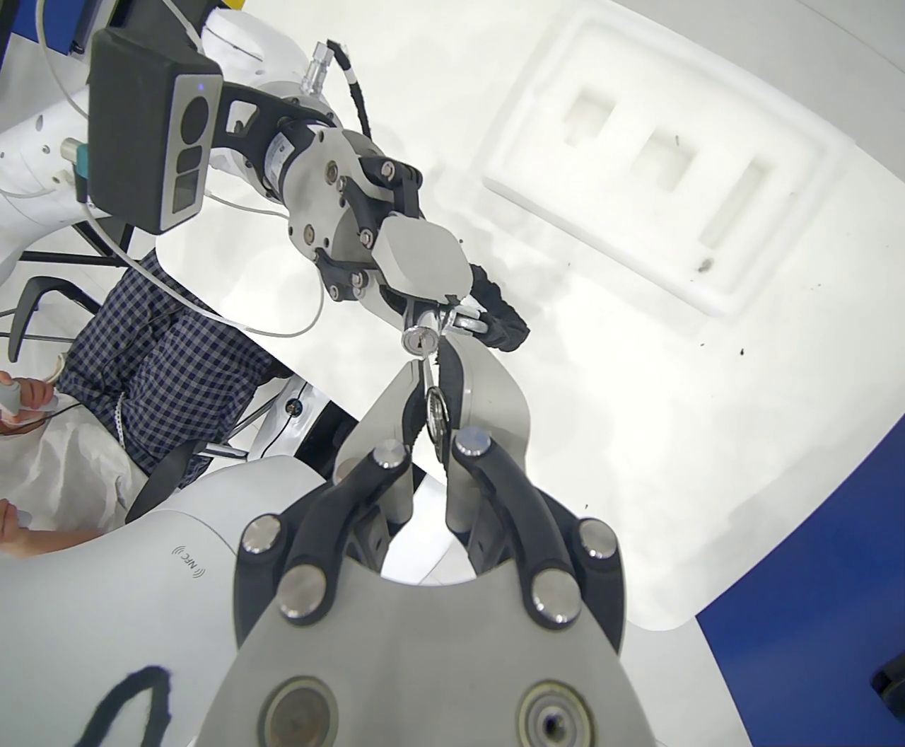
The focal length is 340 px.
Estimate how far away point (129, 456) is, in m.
0.680
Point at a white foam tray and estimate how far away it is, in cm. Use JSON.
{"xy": [621, 218], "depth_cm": 34.7}
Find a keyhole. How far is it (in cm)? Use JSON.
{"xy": [418, 341], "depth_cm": 15.9}
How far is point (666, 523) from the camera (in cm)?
41.6
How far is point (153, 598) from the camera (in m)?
0.268
